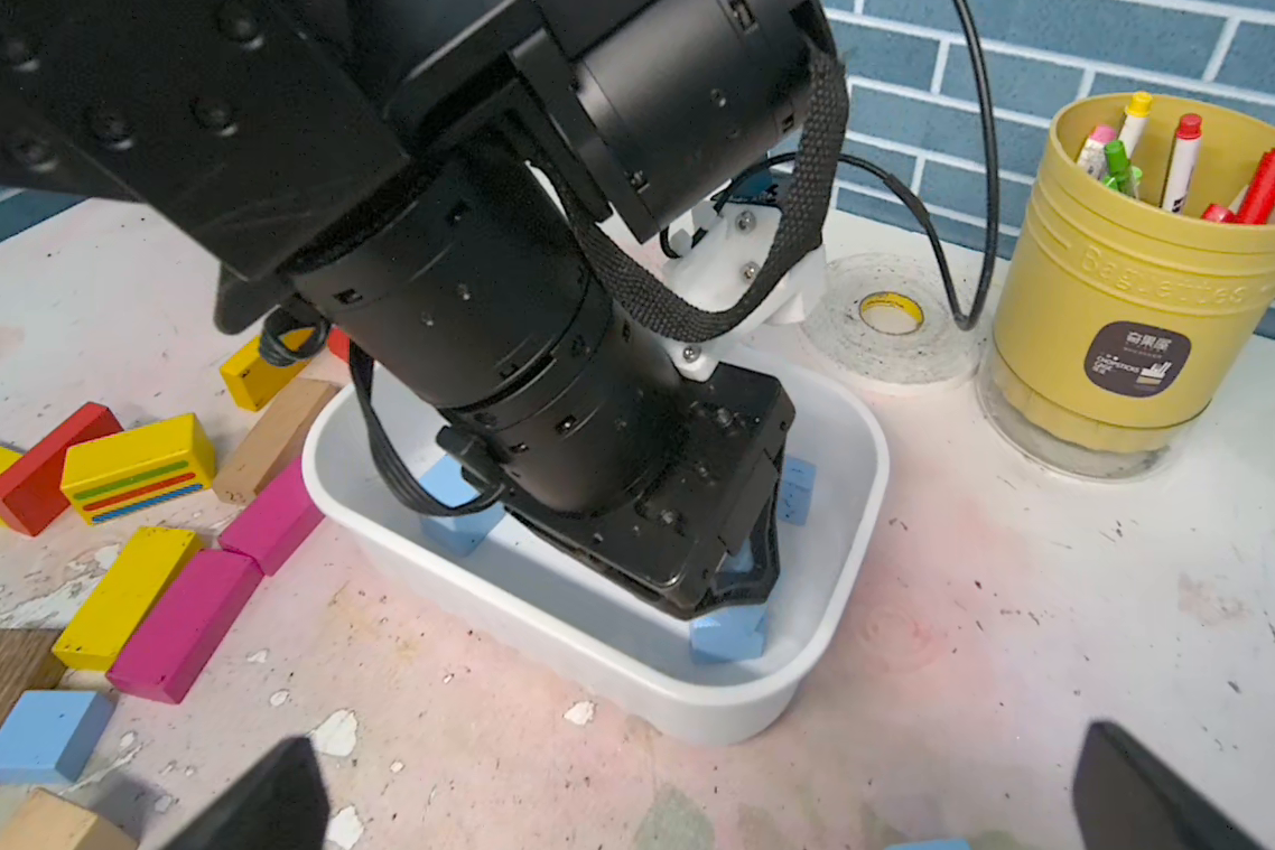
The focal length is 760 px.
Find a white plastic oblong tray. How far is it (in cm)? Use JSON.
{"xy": [718, 711], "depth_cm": 26.6}
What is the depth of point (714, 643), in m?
0.325
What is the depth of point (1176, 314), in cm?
32.9
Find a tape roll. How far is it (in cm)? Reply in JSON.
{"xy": [883, 328], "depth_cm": 48.9}
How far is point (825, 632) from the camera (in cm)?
27.8
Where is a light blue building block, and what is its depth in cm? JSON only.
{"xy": [46, 739], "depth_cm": 29.6}
